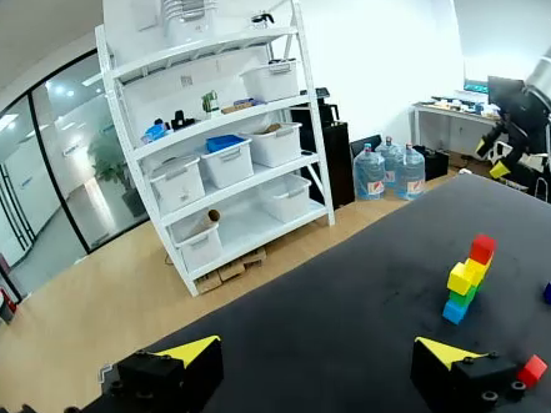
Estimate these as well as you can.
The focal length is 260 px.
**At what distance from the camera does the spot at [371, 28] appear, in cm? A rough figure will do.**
Approximately 208 cm.

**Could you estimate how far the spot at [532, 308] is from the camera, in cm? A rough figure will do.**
Approximately 25 cm.

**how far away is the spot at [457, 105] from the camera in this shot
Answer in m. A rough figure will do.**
Approximately 2.12 m.

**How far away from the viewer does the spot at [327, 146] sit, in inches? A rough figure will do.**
Approximately 73 in.

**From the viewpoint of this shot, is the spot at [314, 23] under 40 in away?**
No.

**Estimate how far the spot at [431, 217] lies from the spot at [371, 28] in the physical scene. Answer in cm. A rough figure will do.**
Approximately 246 cm.

